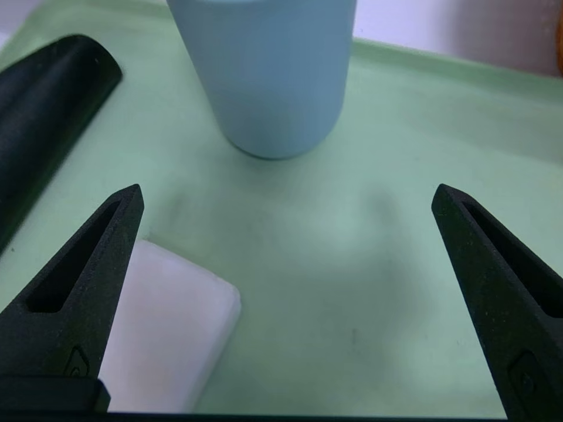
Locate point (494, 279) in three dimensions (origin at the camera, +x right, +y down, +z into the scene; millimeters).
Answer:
(48, 16, 89)

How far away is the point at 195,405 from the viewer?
0.154 metres

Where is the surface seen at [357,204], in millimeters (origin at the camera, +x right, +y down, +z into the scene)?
(38, -3, 195)

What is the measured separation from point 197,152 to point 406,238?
0.396 feet

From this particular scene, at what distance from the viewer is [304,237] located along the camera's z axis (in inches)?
7.49

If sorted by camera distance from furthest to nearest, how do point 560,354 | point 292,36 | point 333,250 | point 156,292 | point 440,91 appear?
1. point 440,91
2. point 333,250
3. point 156,292
4. point 292,36
5. point 560,354

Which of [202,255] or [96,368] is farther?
[202,255]

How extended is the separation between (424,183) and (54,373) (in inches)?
7.07

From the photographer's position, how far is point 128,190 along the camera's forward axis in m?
0.108

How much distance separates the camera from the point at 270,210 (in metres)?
0.197

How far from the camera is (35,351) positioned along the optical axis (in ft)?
0.201

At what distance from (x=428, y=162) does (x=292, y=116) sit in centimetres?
8.1

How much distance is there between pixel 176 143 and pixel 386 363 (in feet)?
0.516

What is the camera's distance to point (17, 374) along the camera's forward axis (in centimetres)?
5.7

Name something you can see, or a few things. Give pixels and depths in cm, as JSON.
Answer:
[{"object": "block", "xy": [168, 328], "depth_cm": 14.9}, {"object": "cup", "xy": [274, 77], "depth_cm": 14.0}]

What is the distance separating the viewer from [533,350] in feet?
0.247

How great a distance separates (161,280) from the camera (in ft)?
0.516

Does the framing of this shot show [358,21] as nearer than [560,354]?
No
